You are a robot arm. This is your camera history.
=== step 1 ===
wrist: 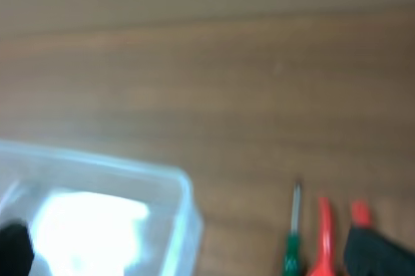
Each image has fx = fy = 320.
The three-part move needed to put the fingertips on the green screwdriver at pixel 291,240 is 99 millimetres right, 168 millimetres down and 168 millimetres forward.
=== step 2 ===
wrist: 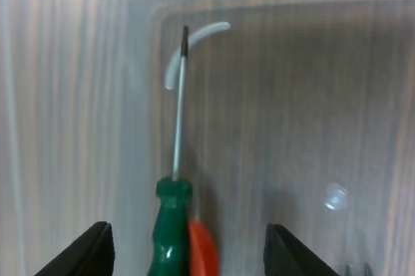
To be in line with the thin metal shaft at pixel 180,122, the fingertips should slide 5 millimetres left.
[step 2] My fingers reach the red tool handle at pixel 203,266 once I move 6 millimetres right, 40 millimetres down and 25 millimetres forward.
